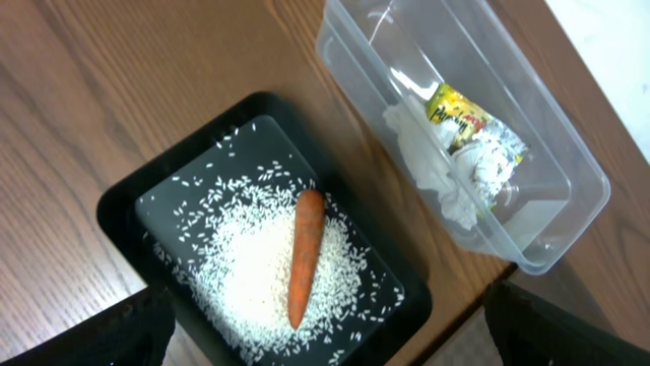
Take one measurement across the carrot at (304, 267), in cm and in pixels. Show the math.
Real size: about 12.6 cm
Opposite edges: (300, 323), (312, 190)
Size in the image = sqrt((312 - 300)^2 + (323 - 190)^2) = 134 px
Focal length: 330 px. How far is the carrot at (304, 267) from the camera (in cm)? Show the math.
Distance from the camera = focal length * real size / size in the image = 330 * 12.6 / 134 = 31.0 cm
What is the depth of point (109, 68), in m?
0.309
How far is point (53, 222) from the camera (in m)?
0.285
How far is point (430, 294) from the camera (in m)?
0.319
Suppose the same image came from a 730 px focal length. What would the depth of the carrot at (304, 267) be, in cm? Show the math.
Distance from the camera = focal length * real size / size in the image = 730 * 12.6 / 134 = 68.6 cm
